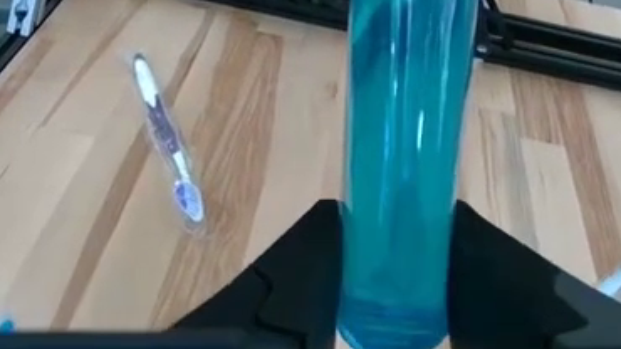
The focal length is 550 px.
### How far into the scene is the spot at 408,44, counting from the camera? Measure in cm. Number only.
8.4

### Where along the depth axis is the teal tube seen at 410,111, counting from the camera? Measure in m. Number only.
0.086

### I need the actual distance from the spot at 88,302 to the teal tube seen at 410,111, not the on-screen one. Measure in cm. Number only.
31.3

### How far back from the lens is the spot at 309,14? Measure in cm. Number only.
55.0

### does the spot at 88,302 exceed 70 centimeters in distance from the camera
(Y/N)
N

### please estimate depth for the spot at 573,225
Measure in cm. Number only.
44.2

